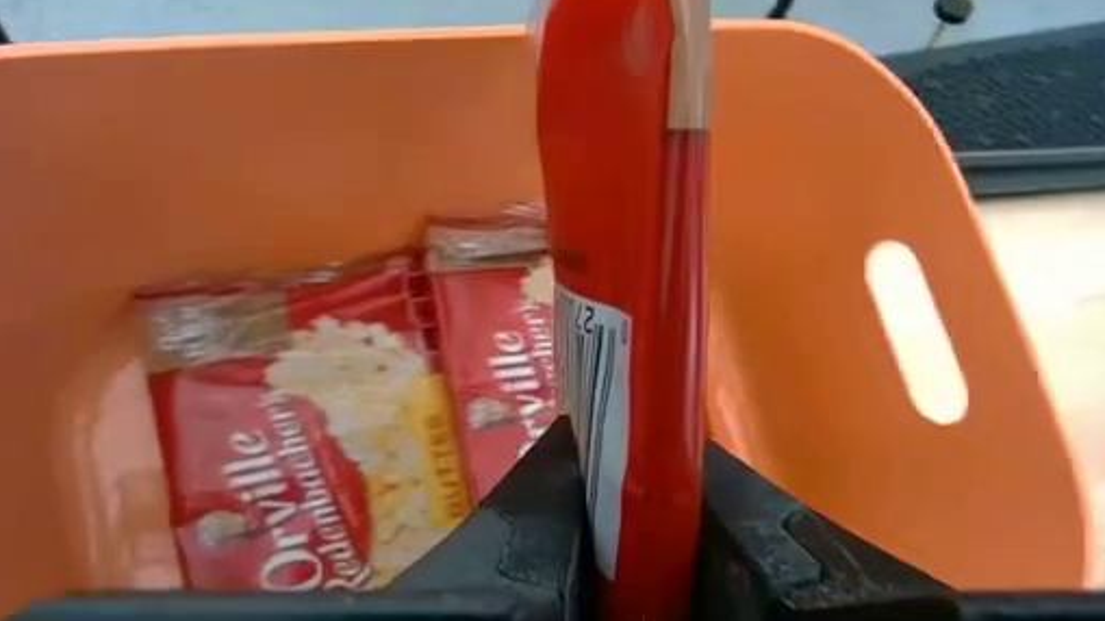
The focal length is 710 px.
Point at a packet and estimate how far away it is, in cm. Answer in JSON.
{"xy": [298, 385], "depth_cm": 22.7}
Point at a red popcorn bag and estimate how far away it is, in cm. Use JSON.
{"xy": [487, 252], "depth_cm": 25.1}
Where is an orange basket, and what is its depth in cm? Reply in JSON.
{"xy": [85, 172], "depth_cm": 15.9}
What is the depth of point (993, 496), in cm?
21.1
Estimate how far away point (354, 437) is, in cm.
22.7
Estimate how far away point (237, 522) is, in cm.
21.3
